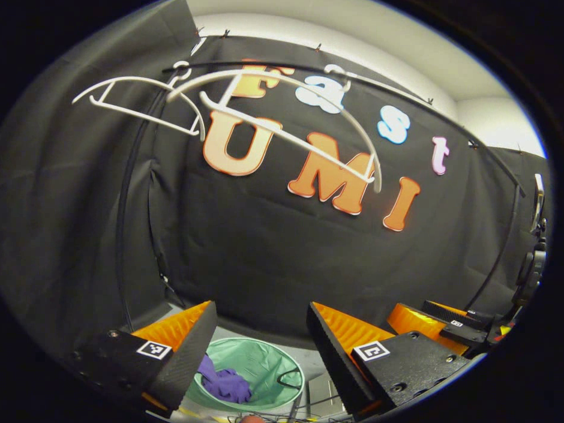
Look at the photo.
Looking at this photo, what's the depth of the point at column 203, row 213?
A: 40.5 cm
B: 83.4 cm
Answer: B
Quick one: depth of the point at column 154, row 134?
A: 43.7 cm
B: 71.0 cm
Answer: B
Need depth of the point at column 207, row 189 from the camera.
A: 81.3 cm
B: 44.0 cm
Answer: A
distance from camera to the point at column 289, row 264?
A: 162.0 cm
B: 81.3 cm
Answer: B
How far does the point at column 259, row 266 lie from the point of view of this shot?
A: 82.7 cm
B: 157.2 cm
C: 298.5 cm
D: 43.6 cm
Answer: A
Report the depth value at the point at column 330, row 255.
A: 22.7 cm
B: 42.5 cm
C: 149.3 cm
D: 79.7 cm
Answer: D
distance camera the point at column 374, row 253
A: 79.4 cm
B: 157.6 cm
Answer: A
